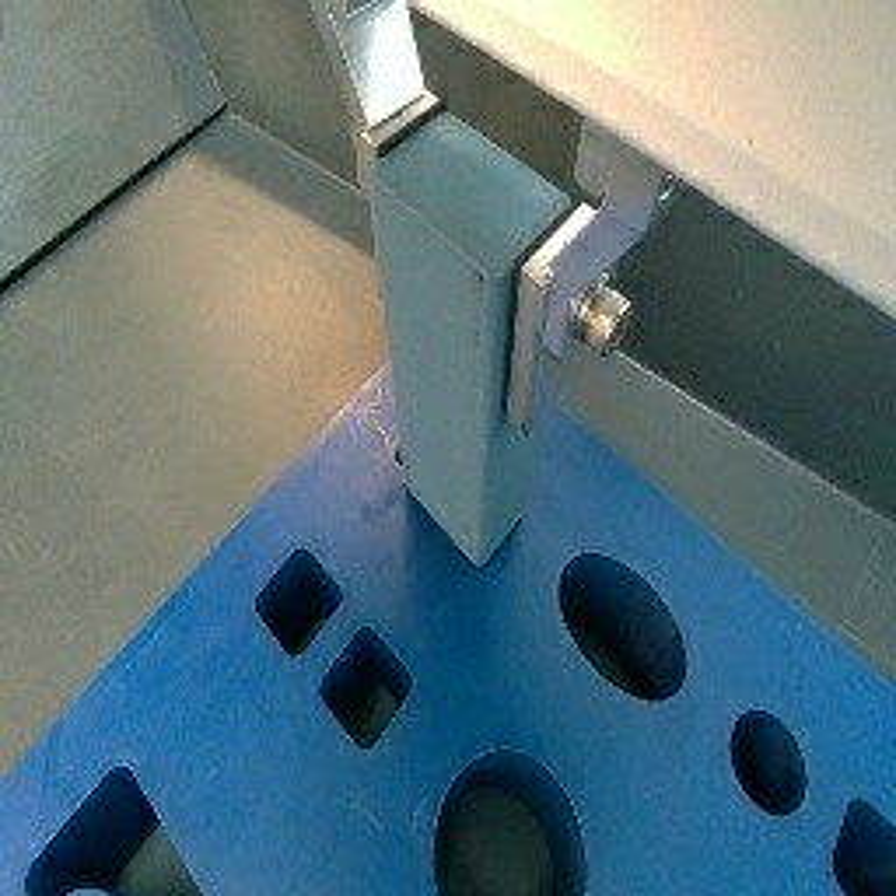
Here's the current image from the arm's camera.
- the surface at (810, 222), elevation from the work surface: 7 inches
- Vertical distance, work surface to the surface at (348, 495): 2 inches
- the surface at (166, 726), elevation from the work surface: 2 inches
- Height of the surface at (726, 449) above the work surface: 0 inches
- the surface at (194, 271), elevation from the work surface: 0 inches
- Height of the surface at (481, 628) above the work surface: 2 inches
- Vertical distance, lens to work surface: 9 inches
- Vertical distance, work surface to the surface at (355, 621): 2 inches
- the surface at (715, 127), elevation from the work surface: 7 inches
